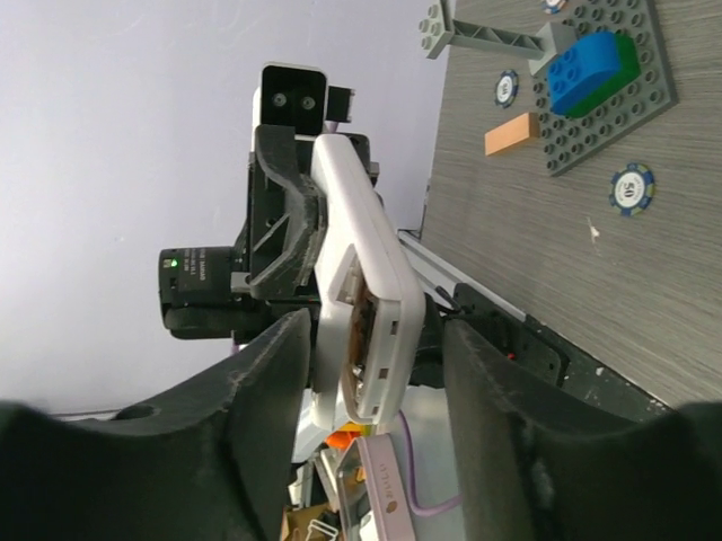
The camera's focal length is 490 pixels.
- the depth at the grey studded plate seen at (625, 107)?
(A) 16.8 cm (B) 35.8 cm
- (B)
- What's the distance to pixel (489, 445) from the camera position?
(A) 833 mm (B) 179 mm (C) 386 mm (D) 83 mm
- (D)
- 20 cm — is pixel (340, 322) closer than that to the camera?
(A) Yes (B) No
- (A)
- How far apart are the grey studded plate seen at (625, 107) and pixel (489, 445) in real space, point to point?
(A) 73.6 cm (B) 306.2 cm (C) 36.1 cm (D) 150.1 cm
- (C)
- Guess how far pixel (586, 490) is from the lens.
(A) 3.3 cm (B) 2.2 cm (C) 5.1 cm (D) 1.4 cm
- (C)
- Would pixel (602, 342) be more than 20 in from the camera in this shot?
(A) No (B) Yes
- (A)
